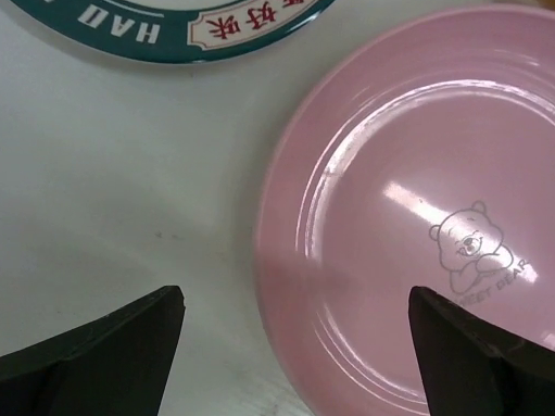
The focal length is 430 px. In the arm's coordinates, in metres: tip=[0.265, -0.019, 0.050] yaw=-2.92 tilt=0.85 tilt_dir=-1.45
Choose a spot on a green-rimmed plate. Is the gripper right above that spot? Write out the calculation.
Green-rimmed plate: pixel (135, 20)
Where the gripper would land: (294, 279)
Gap right in the image ≈ -0.064 m
Gap up in the image ≈ 0.107 m
Image right, in the arm's axes = (cos(yaw), sin(yaw)) = (cos(-2.92), sin(-2.92)) = (-0.976, -0.220)
Image up, in the arm's axes = (-sin(yaw), cos(yaw)) = (0.220, -0.976)
Move = gap right × image right + gap up × image up = -0.064 × (-0.976, -0.220) + 0.107 × (0.220, -0.976) = (0.086, -0.090) m
Goal = tip + move = (0.265, -0.019) + (0.086, -0.090) = (0.351, -0.109) m
Length of the move = √(0.086² + (-0.090)²) = 0.124 m
Lined up (within 0.02 m)? 0.124 ≥ 0.02, so no
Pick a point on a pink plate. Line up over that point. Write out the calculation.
Pink plate: pixel (475, 161)
Where the gripper would land: (294, 279)
Gap right in the image ≈ 0.084 m
Gap up in the image ≈ 0.054 m
Image right, in the arm's axes = (cos(yaw), sin(yaw)) = (cos(-2.92), sin(-2.92)) = (-0.976, -0.220)
Image up, in the arm's axes = (-sin(yaw), cos(yaw)) = (0.220, -0.976)
Move = gap right × image right + gap up × image up = 0.084 × (-0.976, -0.220) + 0.054 × (0.220, -0.976) = (-0.070, -0.071) m
Goal = tip + move = (0.265, -0.019) + (-0.070, -0.071) = (0.195, -0.090) m
Length of the move = √((-0.070)² + (-0.071)²) = 0.100 m
Lined up before moving (within 0.02 m)? 0.100 ≥ 0.02, so no
